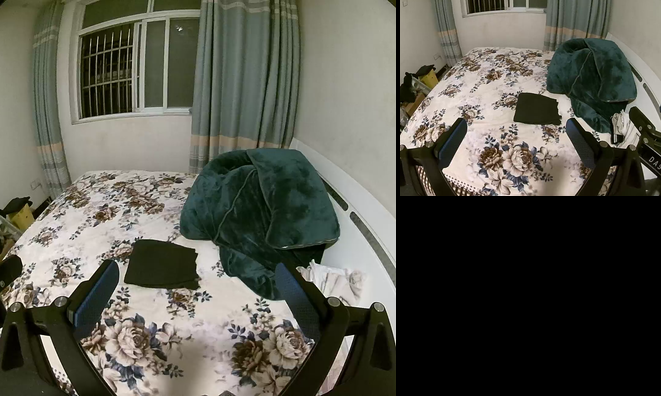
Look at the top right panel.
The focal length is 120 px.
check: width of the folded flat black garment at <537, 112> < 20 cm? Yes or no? no
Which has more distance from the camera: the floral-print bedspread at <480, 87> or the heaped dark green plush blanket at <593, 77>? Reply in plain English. Measured from the camera, the farther of the heaped dark green plush blanket at <593, 77> and the floral-print bedspread at <480, 87> is the floral-print bedspread.
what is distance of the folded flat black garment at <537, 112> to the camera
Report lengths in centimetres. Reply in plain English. Measured from the camera, the folded flat black garment at <537, 112> is 83.9 cm away.
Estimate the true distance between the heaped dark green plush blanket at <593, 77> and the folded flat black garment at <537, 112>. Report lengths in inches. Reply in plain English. Taking depth into account, the heaped dark green plush blanket at <593, 77> and the folded flat black garment at <537, 112> are 21.1 in apart.
